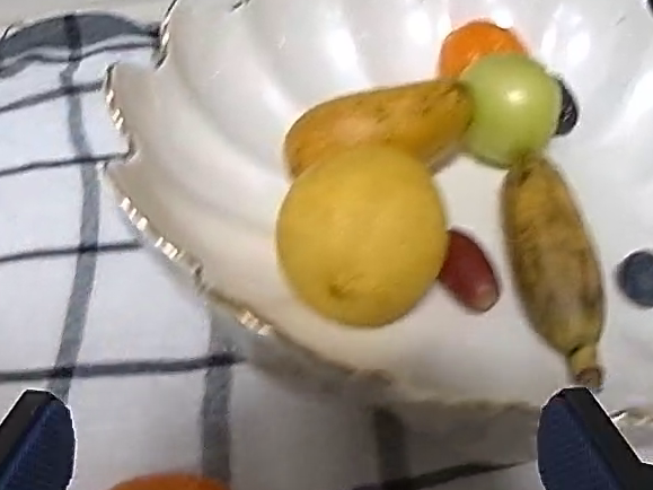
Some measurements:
Determine whether the big yellow fruit @ 360,227 is wider than 30 mm.
Answer:
yes
how far is the small dark blueberry @ 642,273 from the big yellow fruit @ 360,227 in real life
Report lengths in mm. Use a full sentence.
Answer:
The estimated distance from the small dark blueberry @ 642,273 to the big yellow fruit @ 360,227 is 112 mm.
